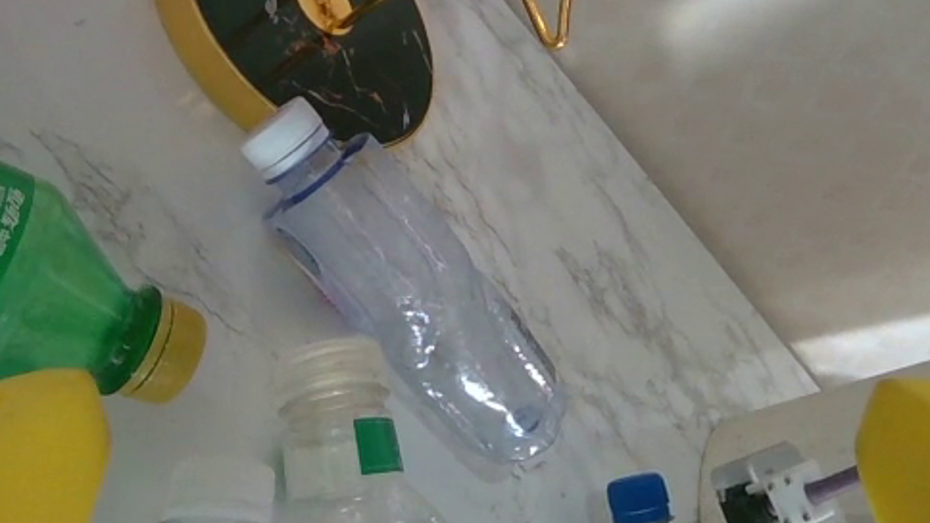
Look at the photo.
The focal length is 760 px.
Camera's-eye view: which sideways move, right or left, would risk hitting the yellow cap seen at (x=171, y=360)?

left

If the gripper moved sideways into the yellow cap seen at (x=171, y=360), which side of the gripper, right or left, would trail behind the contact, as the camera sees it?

right

